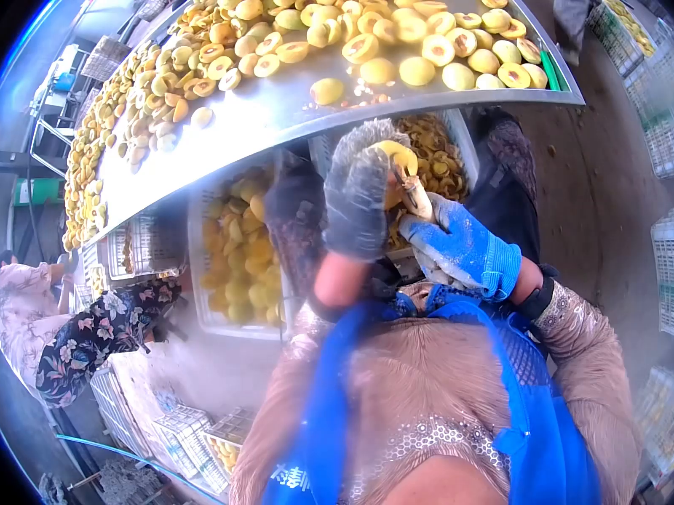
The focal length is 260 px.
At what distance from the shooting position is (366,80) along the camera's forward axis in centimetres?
41.3

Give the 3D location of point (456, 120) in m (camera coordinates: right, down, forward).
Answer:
(0.278, -0.318, 0.512)

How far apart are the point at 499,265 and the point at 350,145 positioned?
0.17 meters

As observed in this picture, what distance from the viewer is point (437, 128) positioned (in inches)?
22.92

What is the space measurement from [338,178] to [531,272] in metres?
0.21

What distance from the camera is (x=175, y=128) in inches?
21.88

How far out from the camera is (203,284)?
2.462 feet

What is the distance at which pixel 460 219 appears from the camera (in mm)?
214

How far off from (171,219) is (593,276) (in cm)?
184.4

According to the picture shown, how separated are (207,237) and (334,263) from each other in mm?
645

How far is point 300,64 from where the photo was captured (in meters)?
0.46

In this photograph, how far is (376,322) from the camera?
1.013 ft

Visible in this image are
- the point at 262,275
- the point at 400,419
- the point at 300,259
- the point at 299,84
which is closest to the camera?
the point at 400,419

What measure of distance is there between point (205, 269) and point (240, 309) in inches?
6.90

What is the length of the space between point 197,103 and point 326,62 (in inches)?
14.55

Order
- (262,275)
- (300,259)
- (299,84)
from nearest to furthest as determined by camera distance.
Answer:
(300,259), (299,84), (262,275)

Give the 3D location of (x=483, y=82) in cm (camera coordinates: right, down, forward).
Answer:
(25.1, -30.5, 32.9)

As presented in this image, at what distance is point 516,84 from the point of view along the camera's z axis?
0.990 feet

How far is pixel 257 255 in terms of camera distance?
25.81 inches

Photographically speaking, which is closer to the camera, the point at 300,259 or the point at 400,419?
the point at 400,419

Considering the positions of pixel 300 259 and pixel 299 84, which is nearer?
pixel 300 259

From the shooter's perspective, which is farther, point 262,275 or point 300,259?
point 262,275

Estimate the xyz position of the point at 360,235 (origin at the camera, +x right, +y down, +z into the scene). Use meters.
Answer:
(0.020, -0.014, 0.218)
